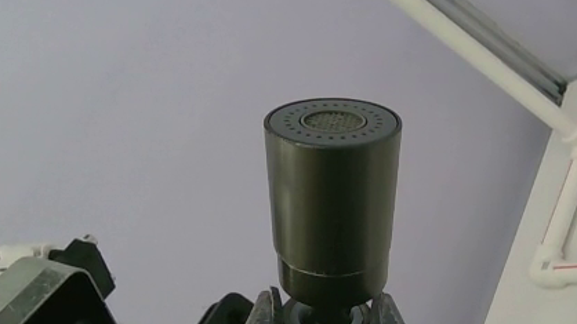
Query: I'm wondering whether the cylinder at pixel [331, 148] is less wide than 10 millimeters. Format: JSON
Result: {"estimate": false}
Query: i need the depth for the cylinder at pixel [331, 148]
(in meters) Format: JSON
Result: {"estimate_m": 0.099}
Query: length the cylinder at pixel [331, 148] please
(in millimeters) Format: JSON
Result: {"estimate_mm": 45}
